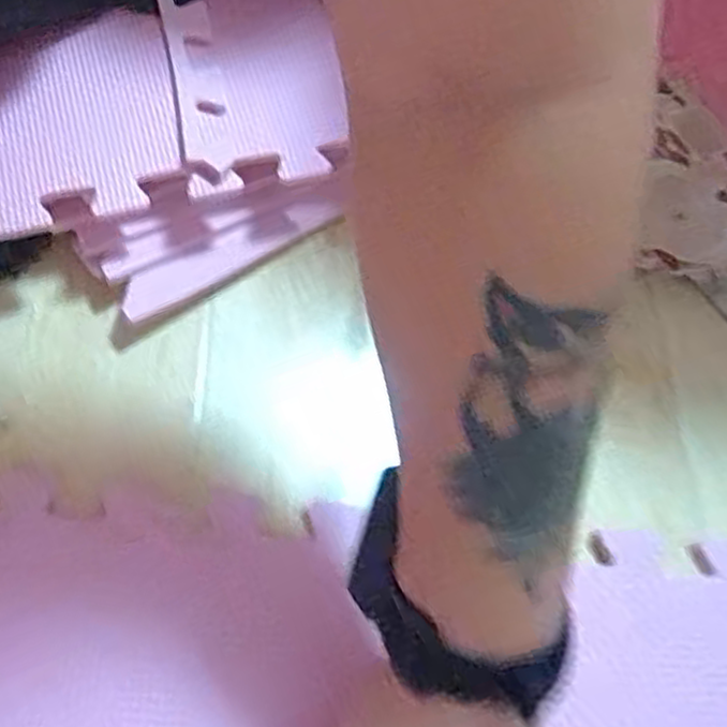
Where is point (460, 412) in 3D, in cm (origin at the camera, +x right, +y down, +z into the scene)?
(2.8, 1.3, 26.4)

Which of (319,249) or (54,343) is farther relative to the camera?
(319,249)

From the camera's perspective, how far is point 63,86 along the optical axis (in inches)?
17.52

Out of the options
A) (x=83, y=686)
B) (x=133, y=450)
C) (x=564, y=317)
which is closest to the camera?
(x=564, y=317)

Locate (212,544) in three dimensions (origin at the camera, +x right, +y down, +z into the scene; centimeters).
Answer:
(-8.6, 9.4, 43.8)

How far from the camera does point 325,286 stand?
20.36 inches

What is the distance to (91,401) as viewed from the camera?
1.489 ft

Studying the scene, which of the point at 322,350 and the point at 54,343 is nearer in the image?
the point at 54,343

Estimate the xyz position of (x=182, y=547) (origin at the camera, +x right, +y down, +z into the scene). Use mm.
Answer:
(-101, 96, 434)

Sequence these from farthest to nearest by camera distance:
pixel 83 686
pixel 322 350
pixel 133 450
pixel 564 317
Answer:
pixel 322 350 > pixel 133 450 > pixel 83 686 > pixel 564 317

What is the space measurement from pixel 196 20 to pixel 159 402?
25.0 cm

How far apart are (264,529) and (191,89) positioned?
26.4 cm

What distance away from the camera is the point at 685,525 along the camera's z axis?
508mm

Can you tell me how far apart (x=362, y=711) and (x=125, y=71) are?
1.209ft

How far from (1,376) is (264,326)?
6.46 inches

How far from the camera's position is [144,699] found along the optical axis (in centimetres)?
40.3

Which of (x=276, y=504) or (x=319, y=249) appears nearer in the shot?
(x=276, y=504)

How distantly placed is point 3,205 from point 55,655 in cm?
23.6

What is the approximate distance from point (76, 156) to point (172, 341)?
0.129 meters

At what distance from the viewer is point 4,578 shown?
0.402 m

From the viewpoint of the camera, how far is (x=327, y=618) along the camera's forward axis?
0.437 meters

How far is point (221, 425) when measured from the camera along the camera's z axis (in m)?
0.471

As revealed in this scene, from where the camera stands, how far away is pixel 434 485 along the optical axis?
0.294 m
